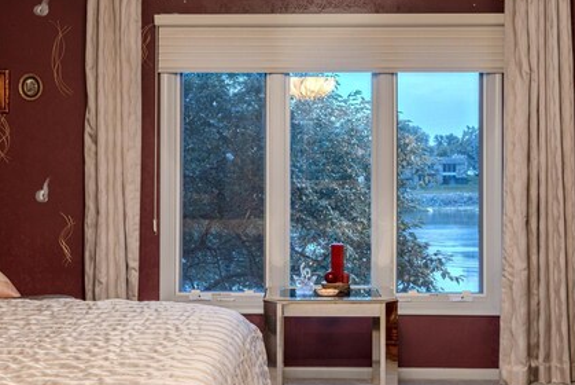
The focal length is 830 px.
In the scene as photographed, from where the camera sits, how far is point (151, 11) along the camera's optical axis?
16.0 ft

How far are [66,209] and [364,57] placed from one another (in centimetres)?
195

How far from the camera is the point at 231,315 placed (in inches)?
123

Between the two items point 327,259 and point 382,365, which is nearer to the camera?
point 382,365

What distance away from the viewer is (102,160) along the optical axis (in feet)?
15.6

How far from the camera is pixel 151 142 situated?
4.92 m

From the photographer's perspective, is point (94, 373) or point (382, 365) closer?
point (94, 373)

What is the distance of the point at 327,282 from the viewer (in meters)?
4.49

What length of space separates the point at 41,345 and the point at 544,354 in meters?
3.11

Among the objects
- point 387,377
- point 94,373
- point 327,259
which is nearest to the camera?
point 94,373

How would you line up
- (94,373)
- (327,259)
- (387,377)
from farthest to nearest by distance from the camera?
(327,259)
(387,377)
(94,373)

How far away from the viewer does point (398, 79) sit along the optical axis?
490 cm

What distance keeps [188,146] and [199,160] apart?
0.35 feet

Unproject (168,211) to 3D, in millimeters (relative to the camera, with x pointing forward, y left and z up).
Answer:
(4959, 703, -108)

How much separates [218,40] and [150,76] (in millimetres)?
457

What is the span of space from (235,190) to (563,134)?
6.36 feet

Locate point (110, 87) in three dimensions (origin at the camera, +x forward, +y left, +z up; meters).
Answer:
(4.78, 1.01, 0.60)

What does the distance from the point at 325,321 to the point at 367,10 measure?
1834mm

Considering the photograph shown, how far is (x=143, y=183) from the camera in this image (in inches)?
194

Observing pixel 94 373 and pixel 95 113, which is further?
pixel 95 113

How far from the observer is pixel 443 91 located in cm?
490

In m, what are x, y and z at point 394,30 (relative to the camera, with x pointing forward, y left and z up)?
(4.76, -0.62, 0.93)

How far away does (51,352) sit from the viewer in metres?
2.40
